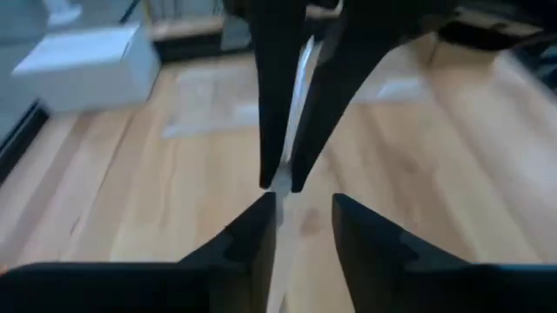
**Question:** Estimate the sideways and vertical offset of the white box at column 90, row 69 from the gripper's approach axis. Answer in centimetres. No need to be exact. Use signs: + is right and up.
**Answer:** -28, 4

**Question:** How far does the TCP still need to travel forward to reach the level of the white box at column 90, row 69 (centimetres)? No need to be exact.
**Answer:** 31

